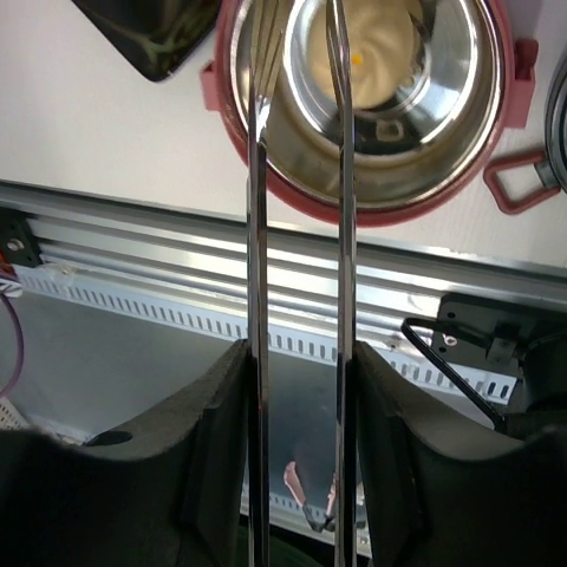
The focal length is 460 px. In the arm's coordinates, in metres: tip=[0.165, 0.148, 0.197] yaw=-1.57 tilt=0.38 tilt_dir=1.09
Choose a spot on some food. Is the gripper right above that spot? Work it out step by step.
Food: at (382, 34)
Going straight down, the gripper lands at: (402, 140)
Error right in the picture ≈ -0.012 m
Error up in the picture ≈ 0.062 m
Picture right, in the arm's axes = (cos(yaw), sin(yaw)) = (cos(-1.57), sin(-1.57)) = (0.001, -1.000)
Picture up, in the arm's axes = (-sin(yaw), cos(yaw)) = (1.000, 0.001)
Move = error right * picture right + error up * picture up = -0.012 * (0.001, -1.000) + 0.062 * (1.000, 0.001) = (0.062, 0.012) m
New position = tip + move = (0.165, 0.148) + (0.062, 0.012) = (0.227, 0.160) m
Distance to move = sqrt(0.062^2 + 0.012^2) = 0.063 m
Lined up (within 0.02 m)? 0.063 >= 0.02, so no
